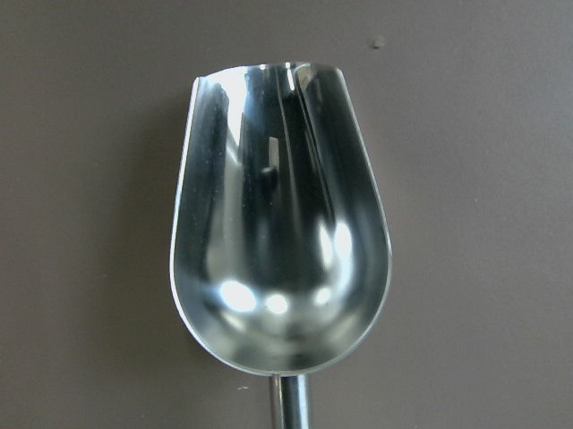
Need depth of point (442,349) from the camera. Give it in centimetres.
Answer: Maybe 22.8 centimetres.
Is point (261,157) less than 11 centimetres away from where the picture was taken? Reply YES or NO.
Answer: NO.
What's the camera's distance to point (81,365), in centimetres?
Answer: Point (81,365) sits about 23.4 centimetres away.
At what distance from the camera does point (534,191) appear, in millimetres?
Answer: Point (534,191) sits about 222 millimetres away.
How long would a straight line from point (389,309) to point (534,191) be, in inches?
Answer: Approximately 4.0 inches.
